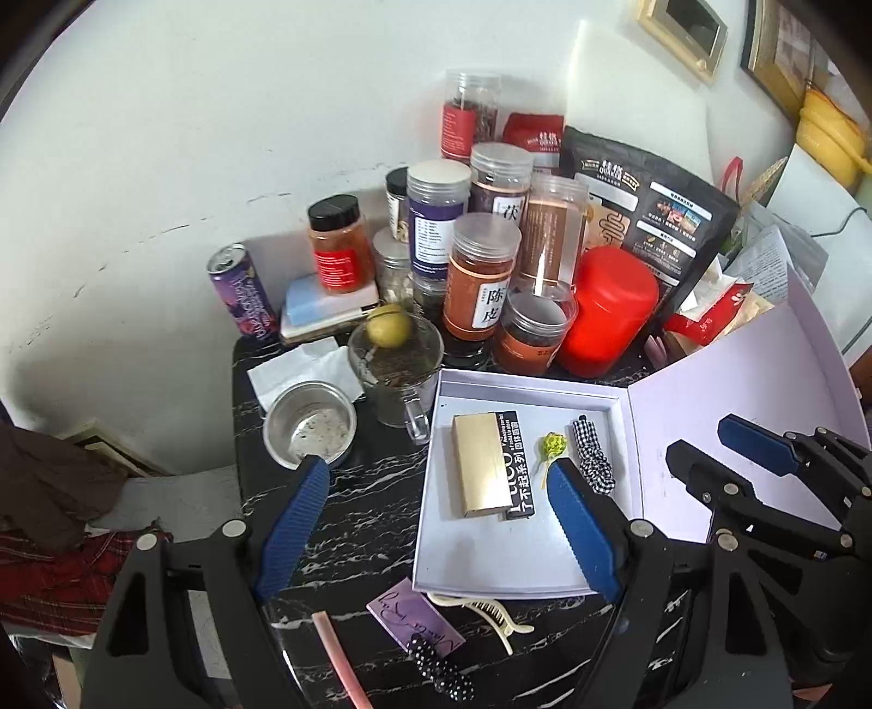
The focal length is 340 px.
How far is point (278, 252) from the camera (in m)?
0.377
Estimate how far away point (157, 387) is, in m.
0.454
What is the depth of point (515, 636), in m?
0.251
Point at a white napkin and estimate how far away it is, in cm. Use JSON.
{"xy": [299, 370], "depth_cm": 39.2}
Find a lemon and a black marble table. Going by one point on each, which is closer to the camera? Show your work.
Lemon: at (388, 326), depth ≈ 38.8 cm
Black marble table: at (369, 491), depth ≈ 33.6 cm
Depths: 33.6 < 38.8
Closer: black marble table
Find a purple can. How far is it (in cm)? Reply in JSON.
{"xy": [242, 295], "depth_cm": 34.8}
